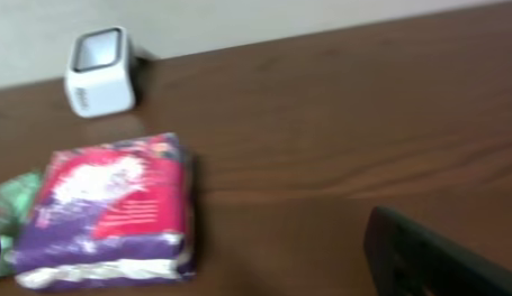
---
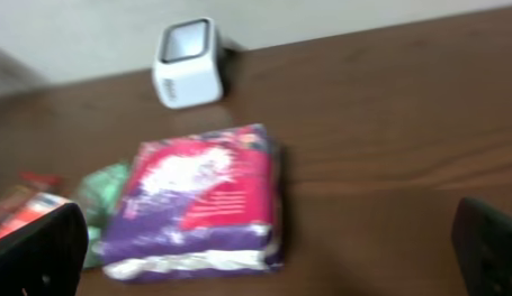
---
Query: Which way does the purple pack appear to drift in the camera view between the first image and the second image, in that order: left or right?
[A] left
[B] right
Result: [B]
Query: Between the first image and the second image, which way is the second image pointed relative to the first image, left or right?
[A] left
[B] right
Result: [A]
